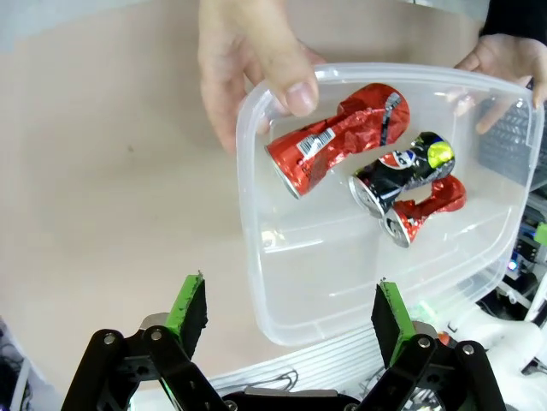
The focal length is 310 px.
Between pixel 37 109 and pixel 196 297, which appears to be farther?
pixel 37 109

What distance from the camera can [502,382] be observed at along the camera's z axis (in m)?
0.528

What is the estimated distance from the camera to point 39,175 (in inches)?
11.95

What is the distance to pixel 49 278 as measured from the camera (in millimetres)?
354

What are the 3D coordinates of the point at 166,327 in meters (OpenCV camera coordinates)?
(-0.038, 0.042, 0.101)

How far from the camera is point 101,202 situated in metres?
0.344

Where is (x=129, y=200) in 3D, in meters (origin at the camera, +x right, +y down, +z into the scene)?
(-0.178, -0.011, 0.356)

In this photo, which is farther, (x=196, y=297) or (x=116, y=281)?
(x=116, y=281)

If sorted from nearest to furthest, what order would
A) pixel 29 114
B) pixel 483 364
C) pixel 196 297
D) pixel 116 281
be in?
1. pixel 483 364
2. pixel 196 297
3. pixel 29 114
4. pixel 116 281

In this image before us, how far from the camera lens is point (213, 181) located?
1.248 feet

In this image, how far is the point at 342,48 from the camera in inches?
14.19

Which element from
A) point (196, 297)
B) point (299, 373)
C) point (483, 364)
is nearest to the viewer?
point (483, 364)

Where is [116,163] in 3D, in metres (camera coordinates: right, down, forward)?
(-0.186, -0.056, 0.333)

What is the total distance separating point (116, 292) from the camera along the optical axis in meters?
0.396

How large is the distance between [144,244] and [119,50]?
0.803 ft

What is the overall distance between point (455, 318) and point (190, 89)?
0.826 metres

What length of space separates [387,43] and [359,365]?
91.3 centimetres

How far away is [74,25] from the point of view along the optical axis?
25.3cm

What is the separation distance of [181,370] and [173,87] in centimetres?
31.6

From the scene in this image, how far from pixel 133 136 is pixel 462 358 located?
0.361 meters

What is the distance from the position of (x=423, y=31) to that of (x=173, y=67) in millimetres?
368

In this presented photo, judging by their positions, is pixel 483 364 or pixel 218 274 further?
pixel 218 274

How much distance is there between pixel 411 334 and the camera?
0.324 feet
